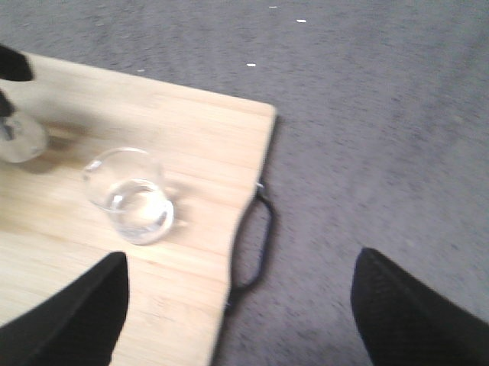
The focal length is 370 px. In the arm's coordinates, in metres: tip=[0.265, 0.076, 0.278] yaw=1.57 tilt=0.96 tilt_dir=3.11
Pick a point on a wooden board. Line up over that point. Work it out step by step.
Wooden board: pixel (209, 136)
Spot straight below the gripper: (239, 361)
Error right in the image ≈ -0.025 m
Error up in the image ≈ 0.178 m
Image right, in the arm's axes = (cos(yaw), sin(yaw)) = (cos(1.57), sin(1.57)) = (0.001, 1.000)
Image up, in the arm's axes = (-sin(yaw), cos(yaw)) = (-1.000, 0.001)
Move = error right × image right + error up × image up = -0.025 × (0.001, 1.000) + 0.178 × (-1.000, 0.001) = (-0.178, -0.025) m
Target = tip + move = (0.265, 0.076) + (-0.178, -0.025) = (0.087, 0.051) m
Distance to move = √((-0.178)² + (-0.025)²) = 0.180 m
Lined up already (within 0.02 m)? 0.180 ≥ 0.02, so no
